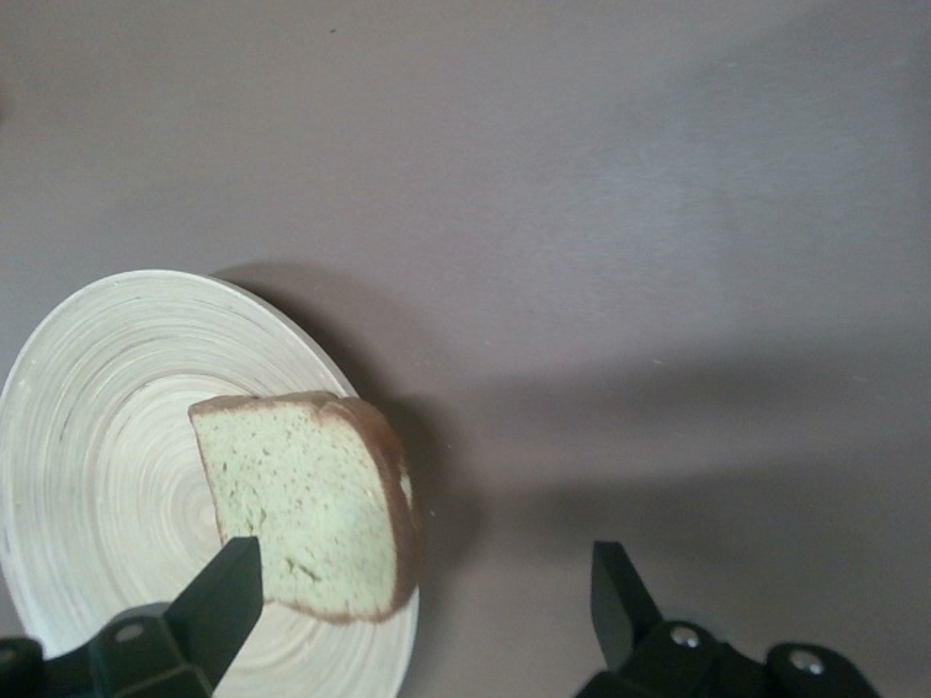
> Would the gripper's fingertips need to travel more than 0.2m in a straight line to reach the plate at (102,438)?
yep
> If a person nudged the bread into line with the gripper, toward which side of the image would they nudge it?
right
> i'm wondering: would 0.2m forward take the fingertips past the bread?
yep
